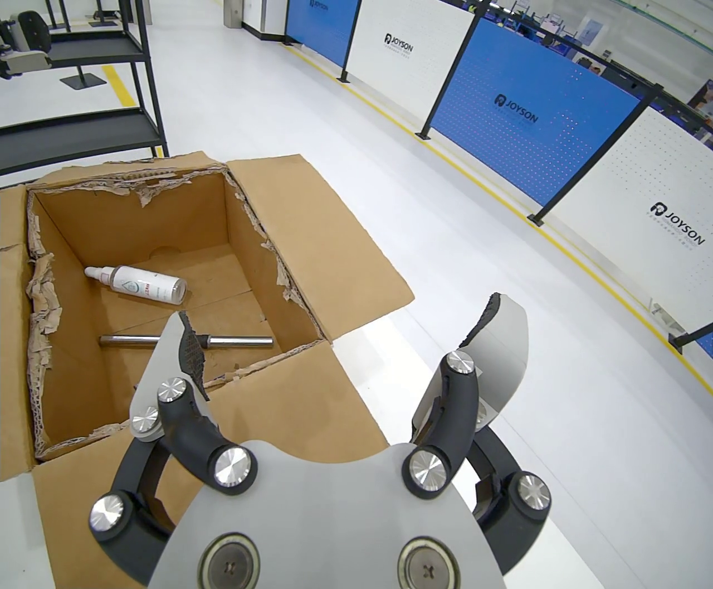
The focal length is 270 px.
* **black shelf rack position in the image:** (78, 130)
